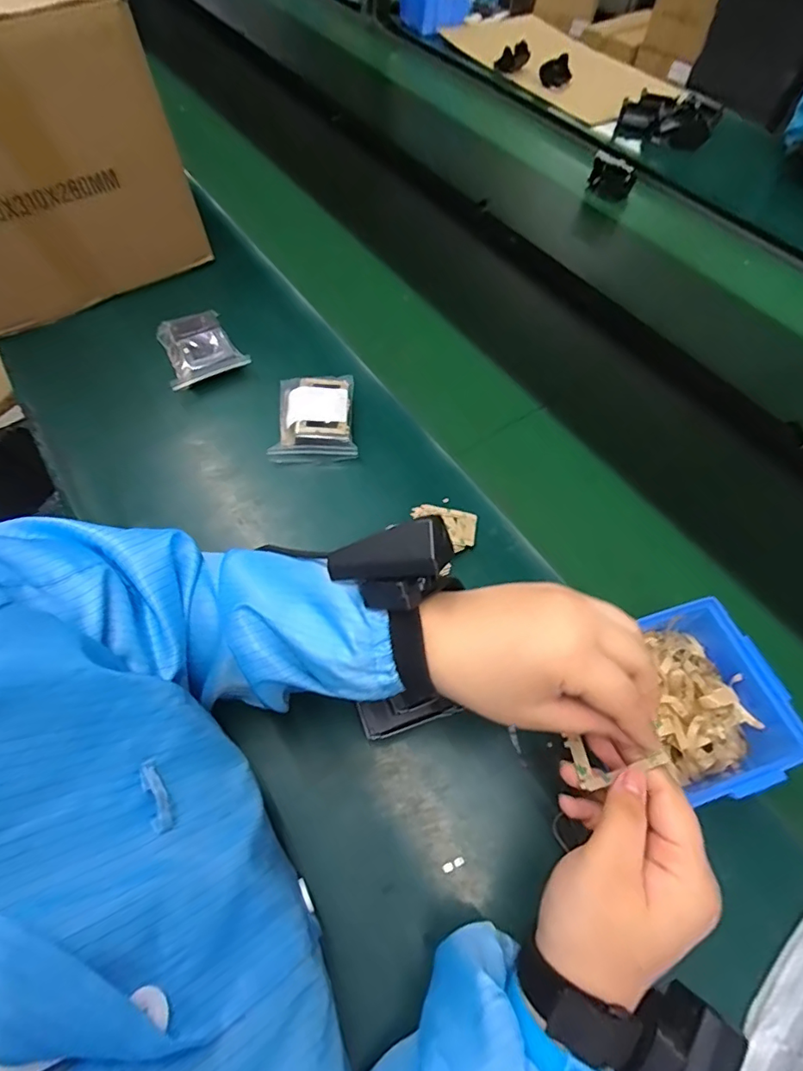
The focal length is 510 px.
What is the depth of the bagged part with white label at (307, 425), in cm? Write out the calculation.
Edges: (267, 453), (358, 453)
True span: about 9.8 cm
Apparent span = 358 - 267 = 91 px
Distance from the camera = focal length * true span / apparent span = 510 * 9.8 / 91 = 54.9 cm
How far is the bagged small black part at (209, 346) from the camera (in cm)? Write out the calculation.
Edges: (171, 387), (249, 357)
True span: about 10.0 cm
Apparent span = sqrt((249 - 171)^2 + (387 - 357)^2) = 84 px
Distance from the camera = focal length * true span / apparent span = 510 * 10.0 / 84 = 60.7 cm
